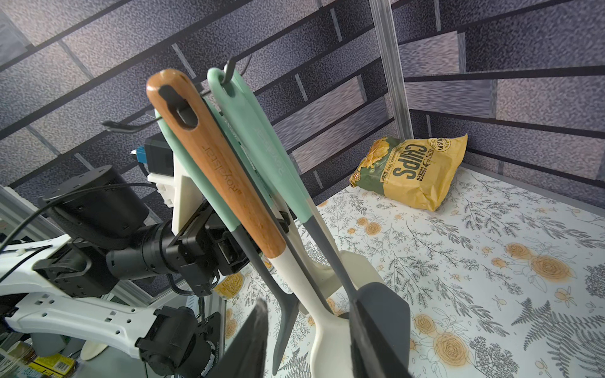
Find the left/right offset of the wooden handle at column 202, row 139 relative to the tips of the gripper.
=> Left by 2.2 inches
From this vantage point, how far off is the wooden handle?
=> About 4.5 inches
